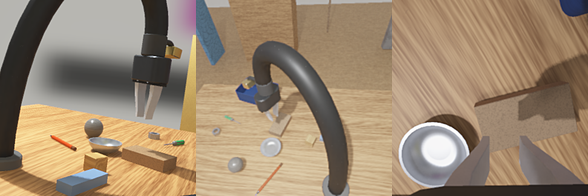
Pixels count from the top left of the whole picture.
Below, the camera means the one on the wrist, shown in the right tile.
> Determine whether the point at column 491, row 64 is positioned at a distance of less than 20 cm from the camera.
no
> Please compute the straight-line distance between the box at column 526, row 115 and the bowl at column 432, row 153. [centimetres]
13.4
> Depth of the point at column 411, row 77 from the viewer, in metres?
0.249
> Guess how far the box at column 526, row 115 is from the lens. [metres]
0.229
